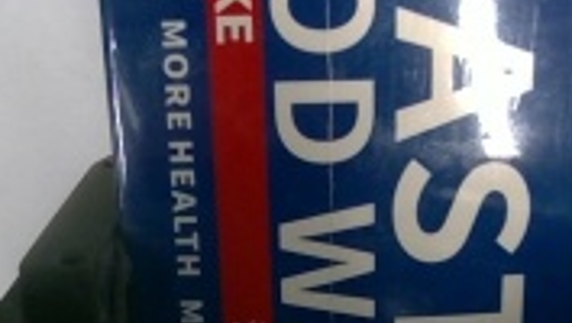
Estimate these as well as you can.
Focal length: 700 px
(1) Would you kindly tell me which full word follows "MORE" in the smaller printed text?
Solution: The word "HEALTH".
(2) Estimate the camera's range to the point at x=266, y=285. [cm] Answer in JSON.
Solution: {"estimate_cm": 8}
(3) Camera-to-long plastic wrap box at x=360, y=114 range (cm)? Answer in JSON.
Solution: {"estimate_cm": 8}
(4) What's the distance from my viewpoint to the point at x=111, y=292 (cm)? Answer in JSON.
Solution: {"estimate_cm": 8}
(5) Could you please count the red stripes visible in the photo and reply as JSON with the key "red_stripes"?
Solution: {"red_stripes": 1}
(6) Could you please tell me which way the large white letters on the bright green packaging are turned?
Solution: The packaging is actually blue, and its large white letters are turned sideways.
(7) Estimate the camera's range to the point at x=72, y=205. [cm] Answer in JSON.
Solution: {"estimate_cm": 9}
